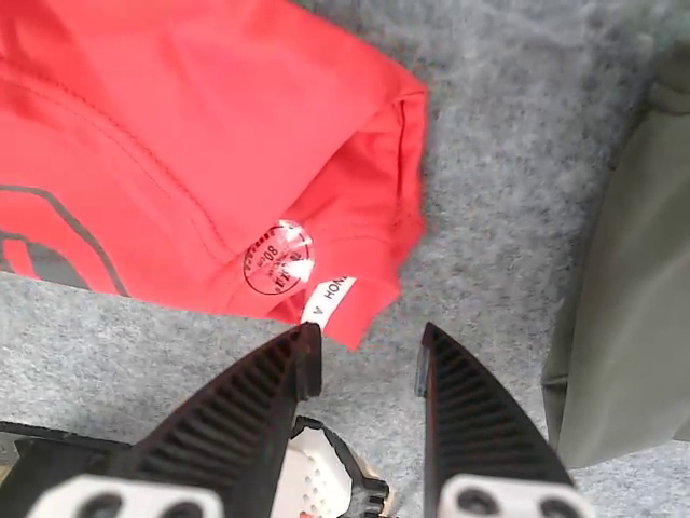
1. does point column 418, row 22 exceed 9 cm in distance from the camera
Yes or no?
yes
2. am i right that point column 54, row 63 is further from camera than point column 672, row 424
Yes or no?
no
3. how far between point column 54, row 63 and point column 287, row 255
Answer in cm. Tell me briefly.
Close to 9.9 cm.
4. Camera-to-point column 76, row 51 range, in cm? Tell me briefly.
The camera is 15.8 cm from point column 76, row 51.
